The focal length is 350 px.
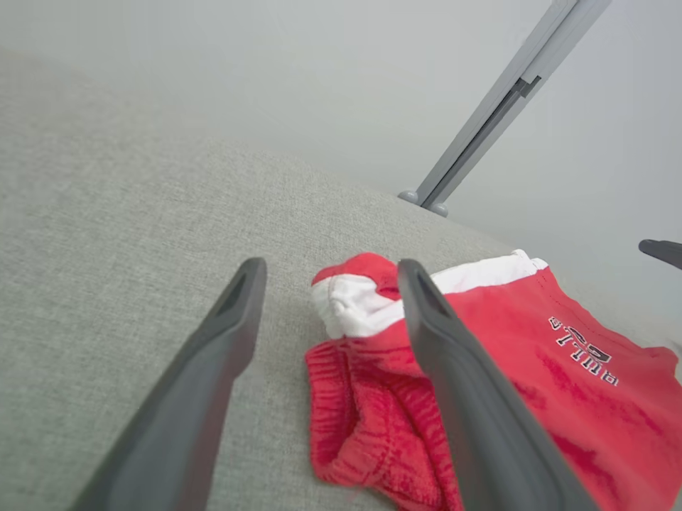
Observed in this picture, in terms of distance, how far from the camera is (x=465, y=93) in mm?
545

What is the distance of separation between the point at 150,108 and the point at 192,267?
0.182 meters

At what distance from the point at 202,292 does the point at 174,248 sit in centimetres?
3.2

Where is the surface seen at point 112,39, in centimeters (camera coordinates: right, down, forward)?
(-35.4, -33.5, 51.6)

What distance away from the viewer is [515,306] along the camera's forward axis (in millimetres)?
256

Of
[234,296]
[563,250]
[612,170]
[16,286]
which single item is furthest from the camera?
[563,250]

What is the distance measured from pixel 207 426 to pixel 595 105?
705 millimetres

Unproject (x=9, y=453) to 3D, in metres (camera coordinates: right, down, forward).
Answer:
(-0.107, 0.064, 0.108)

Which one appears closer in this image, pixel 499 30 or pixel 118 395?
pixel 118 395

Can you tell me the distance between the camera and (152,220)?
0.641 ft

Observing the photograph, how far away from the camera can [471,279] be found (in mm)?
273

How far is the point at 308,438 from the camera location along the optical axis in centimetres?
14.9

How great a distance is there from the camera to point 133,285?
0.536 feet

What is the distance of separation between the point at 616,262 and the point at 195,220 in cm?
89.4

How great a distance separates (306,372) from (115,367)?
0.080 meters

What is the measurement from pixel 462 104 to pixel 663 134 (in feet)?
1.169

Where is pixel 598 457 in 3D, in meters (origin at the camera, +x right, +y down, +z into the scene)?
(0.118, 0.093, 0.156)

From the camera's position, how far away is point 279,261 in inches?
8.37

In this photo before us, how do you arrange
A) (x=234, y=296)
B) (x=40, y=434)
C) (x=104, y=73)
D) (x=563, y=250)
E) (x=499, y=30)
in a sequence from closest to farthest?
(x=234, y=296) → (x=40, y=434) → (x=499, y=30) → (x=104, y=73) → (x=563, y=250)

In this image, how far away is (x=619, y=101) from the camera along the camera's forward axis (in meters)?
0.535

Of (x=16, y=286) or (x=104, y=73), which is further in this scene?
(x=104, y=73)

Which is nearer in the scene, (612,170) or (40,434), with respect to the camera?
(40,434)

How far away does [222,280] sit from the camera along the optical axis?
0.186m
